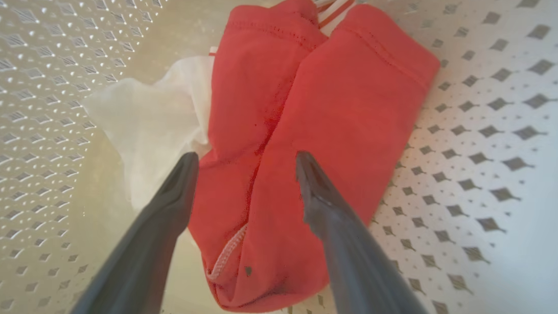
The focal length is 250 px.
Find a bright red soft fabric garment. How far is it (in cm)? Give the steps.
Position in the image: (271, 37)
Edges: (200, 248), (287, 0)
Size in pixels = sqrt((287 - 200)^2 + (248 - 0)^2) = 263 px
True size: about 14.6 cm
Distance from the camera = focal length * true size / size in pixels = 250 * 14.6 / 263 = 13.9 cm
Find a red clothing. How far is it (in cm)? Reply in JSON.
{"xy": [362, 71], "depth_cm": 12.1}
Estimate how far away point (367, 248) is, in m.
0.07
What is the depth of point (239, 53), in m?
0.13
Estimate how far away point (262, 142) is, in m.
0.14
